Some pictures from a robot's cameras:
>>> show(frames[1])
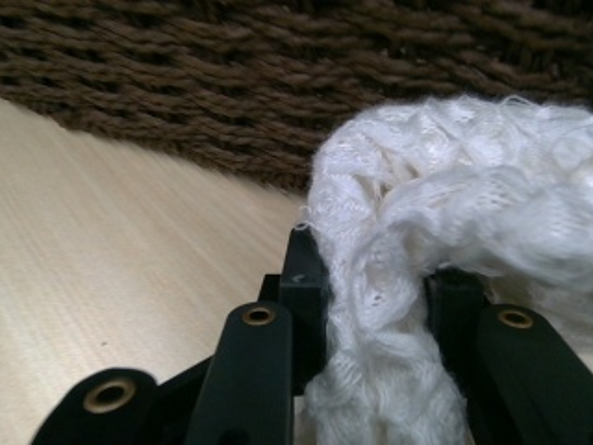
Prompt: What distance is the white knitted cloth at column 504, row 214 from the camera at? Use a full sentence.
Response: The z-distance from the camera to the white knitted cloth at column 504, row 214 is 6.5 cm.

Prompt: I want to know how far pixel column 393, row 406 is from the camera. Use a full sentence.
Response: The distance between the lens and pixel column 393, row 406 is 7.3 cm.

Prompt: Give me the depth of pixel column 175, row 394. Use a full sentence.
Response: The distance between the lens and pixel column 175, row 394 is 6.5 cm.

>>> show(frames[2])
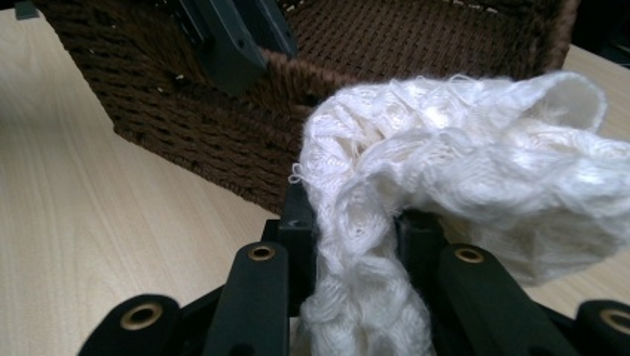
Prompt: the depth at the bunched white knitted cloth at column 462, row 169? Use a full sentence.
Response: In camera coordinates, the bunched white knitted cloth at column 462, row 169 has a depth of 7.0 cm.

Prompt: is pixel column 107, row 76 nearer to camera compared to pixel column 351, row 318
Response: no

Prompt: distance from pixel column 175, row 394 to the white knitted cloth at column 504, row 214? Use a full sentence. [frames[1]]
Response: Between pixel column 175, row 394 and the white knitted cloth at column 504, row 214, the distance is 6.1 cm.

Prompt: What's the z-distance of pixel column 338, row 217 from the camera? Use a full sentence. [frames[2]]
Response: The estimated depth of pixel column 338, row 217 from the camera is 7.9 cm.

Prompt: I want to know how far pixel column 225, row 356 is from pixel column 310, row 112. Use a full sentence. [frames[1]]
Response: The actual distance between pixel column 225, row 356 and pixel column 310, row 112 is close to 8.0 cm.

